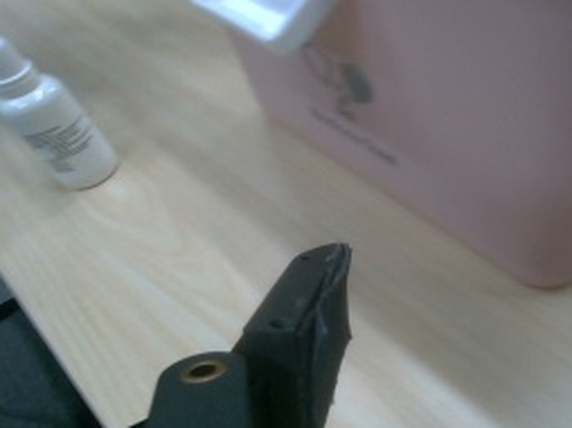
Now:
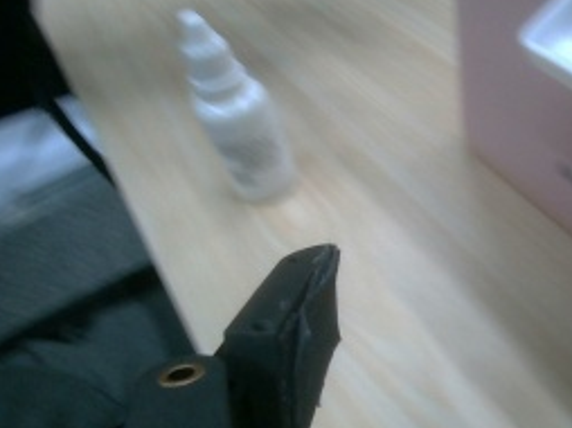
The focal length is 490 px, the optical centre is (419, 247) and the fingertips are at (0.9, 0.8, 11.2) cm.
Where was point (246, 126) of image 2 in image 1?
[48, 117]
